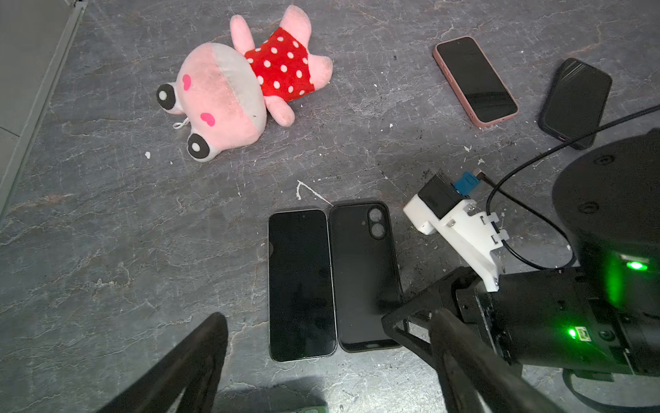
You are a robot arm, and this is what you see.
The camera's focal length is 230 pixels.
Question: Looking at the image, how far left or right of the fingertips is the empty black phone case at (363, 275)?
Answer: right 1.6 inches

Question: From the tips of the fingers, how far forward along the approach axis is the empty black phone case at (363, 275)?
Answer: 5.4 inches

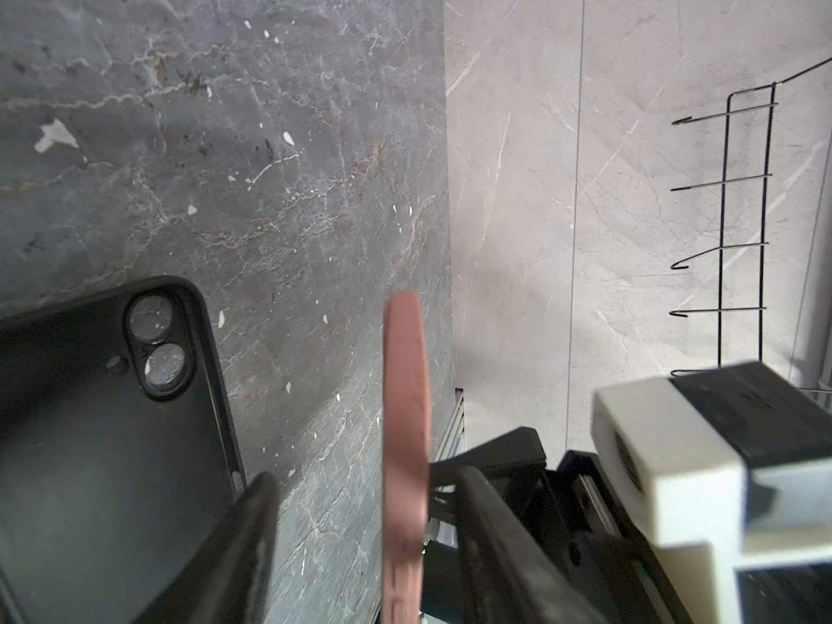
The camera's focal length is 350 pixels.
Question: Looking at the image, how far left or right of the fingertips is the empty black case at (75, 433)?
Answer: left 3.5 inches

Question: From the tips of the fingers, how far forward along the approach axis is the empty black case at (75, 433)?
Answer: 0.6 inches

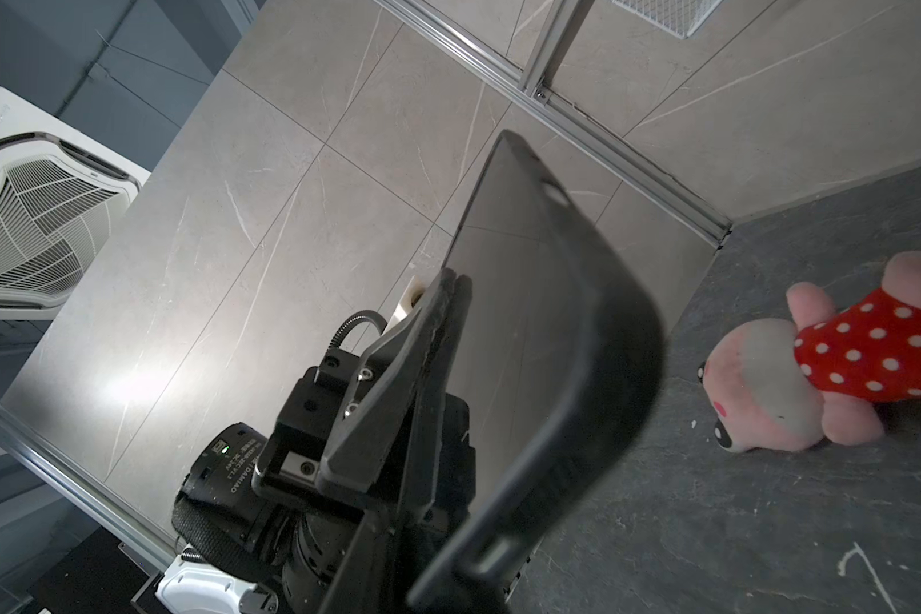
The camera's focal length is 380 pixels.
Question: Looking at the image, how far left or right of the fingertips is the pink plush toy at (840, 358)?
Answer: right 12.9 inches

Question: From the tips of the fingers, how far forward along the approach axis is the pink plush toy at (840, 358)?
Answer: 7.6 inches

